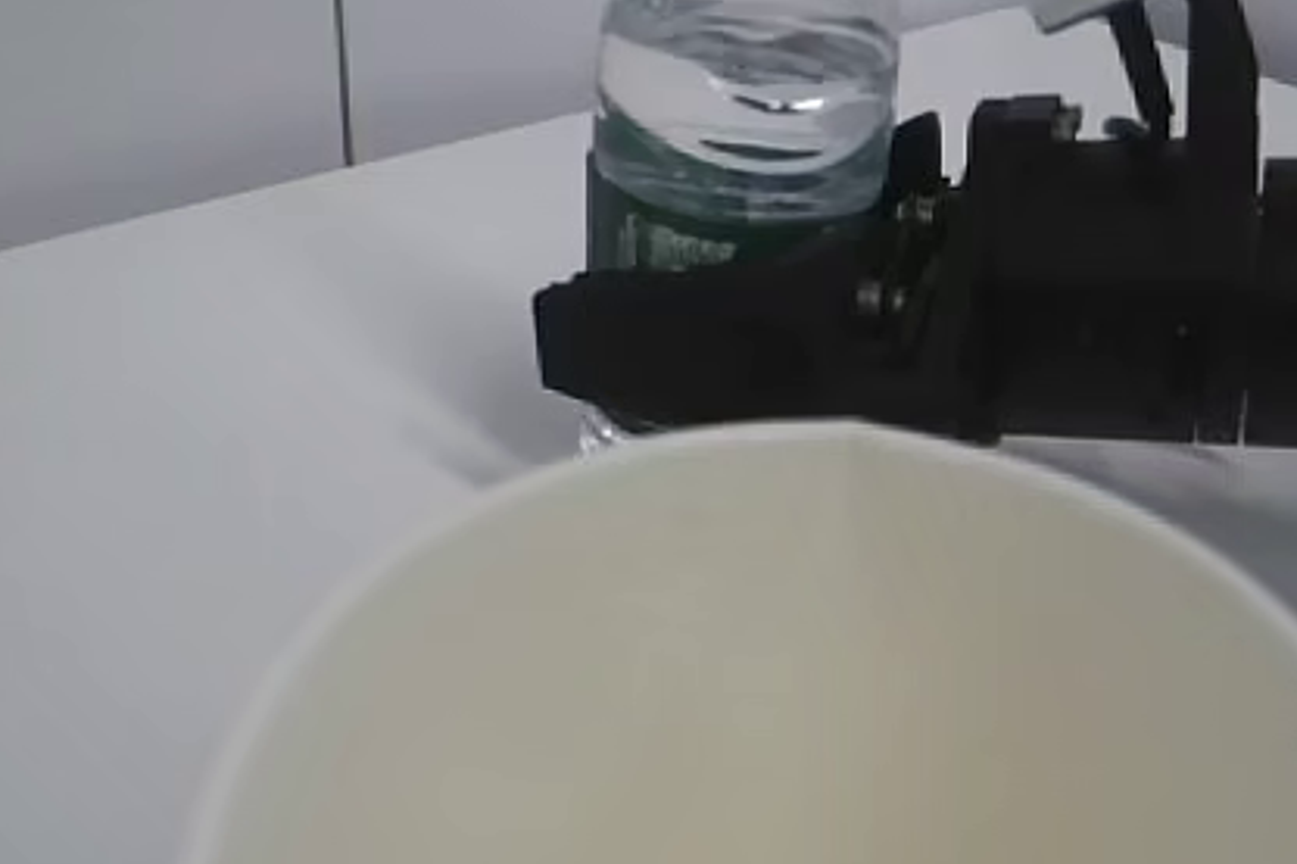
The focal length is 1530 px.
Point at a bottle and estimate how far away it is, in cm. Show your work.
Location: (749, 29)
Edges: (600, 68), (896, 68)
Apparent span = 896 - 600 = 296 px
Physical span ~ 5.3 cm
Distance from the camera = focal length * physical span / apparent span = 1530 * 5.3 / 296 = 27.4 cm
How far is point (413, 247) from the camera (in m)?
0.423
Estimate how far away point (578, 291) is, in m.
0.291
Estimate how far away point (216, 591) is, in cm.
29.1
